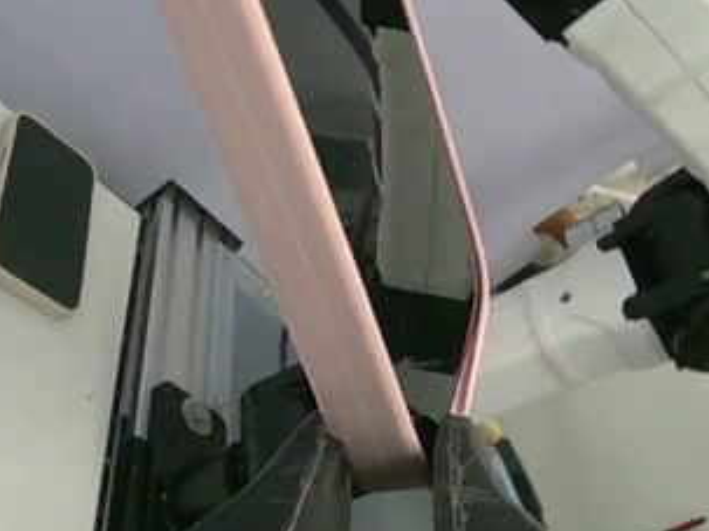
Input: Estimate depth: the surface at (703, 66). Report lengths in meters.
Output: 0.336 m
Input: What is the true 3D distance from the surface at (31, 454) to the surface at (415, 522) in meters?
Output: 0.463 m
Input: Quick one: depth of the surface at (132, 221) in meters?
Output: 0.735 m
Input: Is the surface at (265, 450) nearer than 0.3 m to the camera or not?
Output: No
